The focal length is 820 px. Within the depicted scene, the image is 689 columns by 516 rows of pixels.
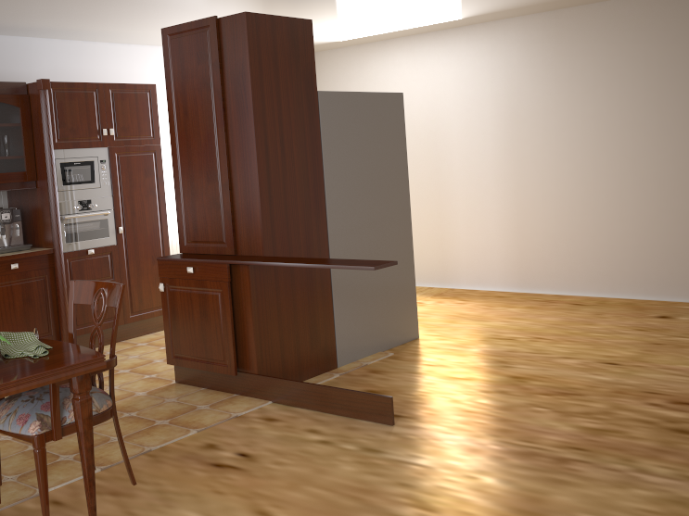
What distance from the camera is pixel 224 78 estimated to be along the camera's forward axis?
15.5 ft

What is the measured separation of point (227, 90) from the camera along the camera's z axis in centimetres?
472

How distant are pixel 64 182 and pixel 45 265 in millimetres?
629

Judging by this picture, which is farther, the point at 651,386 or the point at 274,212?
the point at 274,212

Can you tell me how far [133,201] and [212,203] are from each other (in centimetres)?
186

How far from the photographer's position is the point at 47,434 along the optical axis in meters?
2.76

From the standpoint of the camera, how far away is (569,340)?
219 inches

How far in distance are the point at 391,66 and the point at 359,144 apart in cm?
290

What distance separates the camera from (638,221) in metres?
6.68

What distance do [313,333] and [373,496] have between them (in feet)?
6.02

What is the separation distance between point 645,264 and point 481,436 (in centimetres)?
345

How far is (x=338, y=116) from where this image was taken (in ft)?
17.0

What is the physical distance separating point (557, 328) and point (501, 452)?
2436mm

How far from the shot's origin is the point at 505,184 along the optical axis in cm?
740

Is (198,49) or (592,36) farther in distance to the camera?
(592,36)

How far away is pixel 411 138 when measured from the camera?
798cm

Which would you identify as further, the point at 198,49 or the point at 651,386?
the point at 198,49

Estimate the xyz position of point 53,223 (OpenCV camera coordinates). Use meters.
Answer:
(-2.10, -0.25, 5.93)

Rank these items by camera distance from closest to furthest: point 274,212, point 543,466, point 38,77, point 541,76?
point 543,466, point 274,212, point 38,77, point 541,76

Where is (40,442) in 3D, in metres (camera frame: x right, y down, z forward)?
(-1.00, 0.60, 2.74)

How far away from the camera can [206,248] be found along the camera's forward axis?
4992 mm

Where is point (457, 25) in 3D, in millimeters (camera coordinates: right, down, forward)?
(1032, -2122, 7354)

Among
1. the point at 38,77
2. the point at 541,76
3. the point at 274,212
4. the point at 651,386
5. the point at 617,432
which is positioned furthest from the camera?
the point at 541,76
